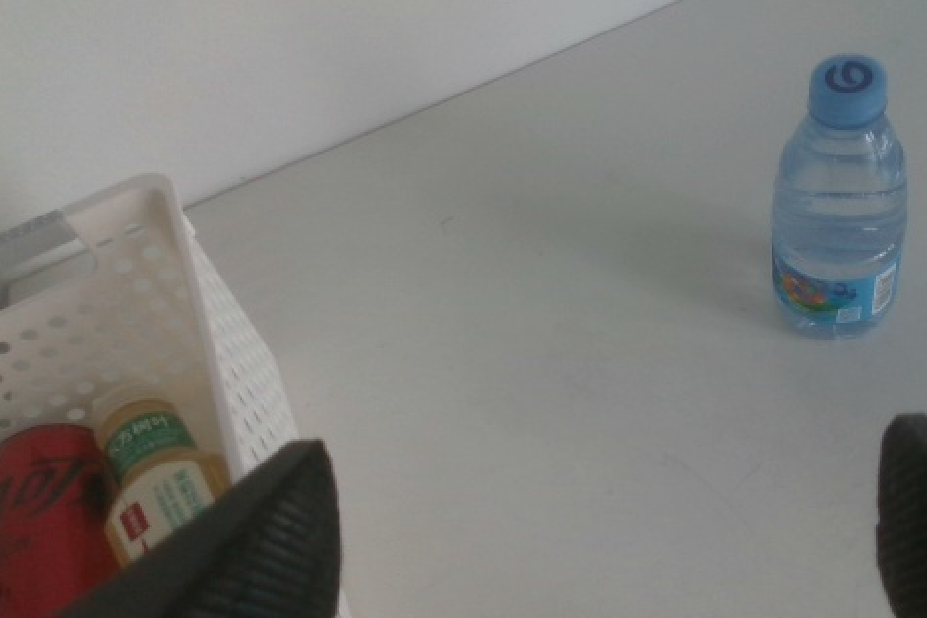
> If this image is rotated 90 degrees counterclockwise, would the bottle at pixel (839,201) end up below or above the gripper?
above
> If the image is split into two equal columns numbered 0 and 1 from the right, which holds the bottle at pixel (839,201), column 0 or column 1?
column 0
